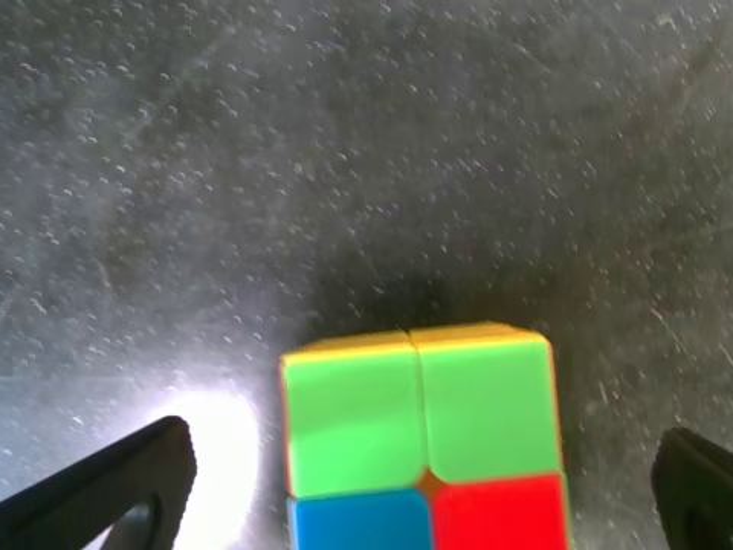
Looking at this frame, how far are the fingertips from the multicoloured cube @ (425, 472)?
roughly 0.4 inches
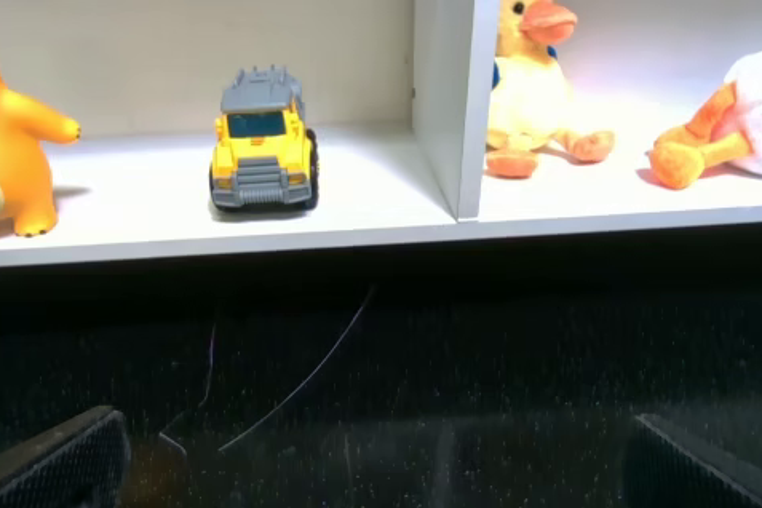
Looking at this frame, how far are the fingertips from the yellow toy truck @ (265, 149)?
roughly 8.8 inches
